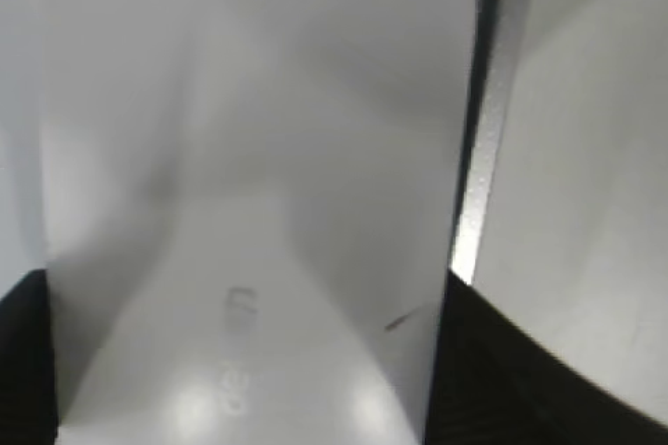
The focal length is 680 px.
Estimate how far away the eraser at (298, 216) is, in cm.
9.6
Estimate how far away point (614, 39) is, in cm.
12.4
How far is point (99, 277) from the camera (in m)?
0.099
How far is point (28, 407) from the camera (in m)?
0.095
